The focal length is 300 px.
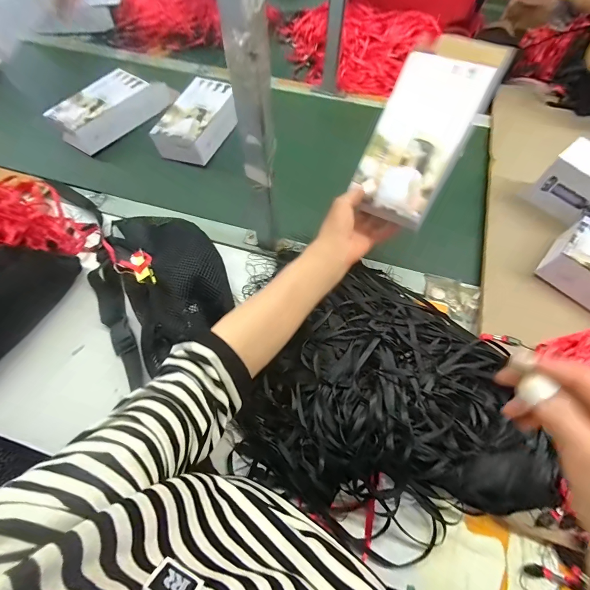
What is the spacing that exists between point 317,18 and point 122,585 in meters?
1.097

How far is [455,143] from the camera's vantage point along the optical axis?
0.350 metres

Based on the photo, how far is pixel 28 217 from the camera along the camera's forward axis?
49.4cm

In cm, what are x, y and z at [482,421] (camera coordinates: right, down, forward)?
(21.7, 14.7, 34.9)

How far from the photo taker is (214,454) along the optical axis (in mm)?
361

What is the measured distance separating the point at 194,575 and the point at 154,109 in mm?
780

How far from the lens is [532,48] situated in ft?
2.483

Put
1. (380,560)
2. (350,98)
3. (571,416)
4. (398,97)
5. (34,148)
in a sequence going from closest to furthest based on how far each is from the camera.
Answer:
(571,416) < (380,560) < (398,97) < (350,98) < (34,148)

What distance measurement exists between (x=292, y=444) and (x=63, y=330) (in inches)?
14.16

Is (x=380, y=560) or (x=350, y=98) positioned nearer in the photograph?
(x=380, y=560)

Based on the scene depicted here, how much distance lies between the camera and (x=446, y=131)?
353 mm

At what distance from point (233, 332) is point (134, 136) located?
0.582m

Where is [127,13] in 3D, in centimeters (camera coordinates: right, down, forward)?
(-44.9, -75.4, 80.6)

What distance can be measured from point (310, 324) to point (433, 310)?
18.5 cm

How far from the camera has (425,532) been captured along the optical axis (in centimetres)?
33.5

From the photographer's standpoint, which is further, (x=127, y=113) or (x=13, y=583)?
(x=127, y=113)

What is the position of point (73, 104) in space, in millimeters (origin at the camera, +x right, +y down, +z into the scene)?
(-439, -377, 597)

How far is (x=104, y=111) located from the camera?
59.4 centimetres

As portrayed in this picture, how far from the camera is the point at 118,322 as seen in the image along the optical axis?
426 millimetres

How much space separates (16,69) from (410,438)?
1201 mm

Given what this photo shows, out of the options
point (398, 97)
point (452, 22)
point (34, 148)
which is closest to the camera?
point (398, 97)

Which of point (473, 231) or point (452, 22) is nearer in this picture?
point (473, 231)

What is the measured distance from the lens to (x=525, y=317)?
50.4cm
